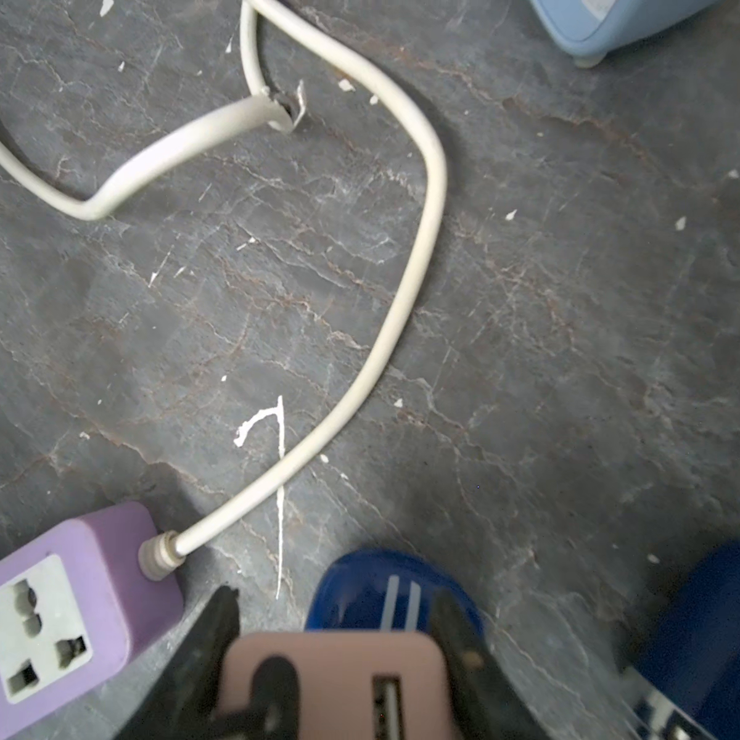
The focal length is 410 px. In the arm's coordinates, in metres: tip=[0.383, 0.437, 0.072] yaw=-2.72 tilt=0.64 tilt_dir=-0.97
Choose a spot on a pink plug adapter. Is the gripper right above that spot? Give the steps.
Pink plug adapter: at (334, 680)
Where the gripper would land: (343, 606)
Error right in the image ≈ 0.002 m
Error up in the image ≈ -0.003 m
Image right, in the arm's axes = (cos(yaw), sin(yaw)) = (cos(-2.72), sin(-2.72)) = (-0.912, -0.409)
Image up, in the arm's axes = (-sin(yaw), cos(yaw)) = (0.409, -0.912)
Move = error right × image right + error up × image up = 0.002 × (-0.912, -0.409) + (-0.003) × (0.409, -0.912) = (-0.003, 0.002) m
New position = tip + move = (0.383, 0.437) + (-0.003, 0.002) = (0.380, 0.439) m
Distance to move = √((-0.003)² + 0.002²) = 0.004 m
Lined up (within 0.02 m)? 0.004 < 0.02, so yes
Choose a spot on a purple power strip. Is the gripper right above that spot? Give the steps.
Purple power strip: at (38, 615)
Where the gripper would land: (343, 606)
Error right in the image ≈ -0.104 m
Error up in the image ≈ -0.018 m
Image right, in the arm's axes = (cos(yaw), sin(yaw)) = (cos(-2.72), sin(-2.72)) = (-0.912, -0.409)
Image up, in the arm's axes = (-sin(yaw), cos(yaw)) = (0.409, -0.912)
Move = error right × image right + error up × image up = -0.104 × (-0.912, -0.409) + (-0.018) × (0.409, -0.912) = (0.087, 0.059) m
New position = tip + move = (0.383, 0.437) + (0.087, 0.059) = (0.470, 0.496) m
Distance to move = √(0.087² + 0.059²) = 0.105 m
Lined up (within 0.02 m)? 0.105 ≥ 0.02, so no
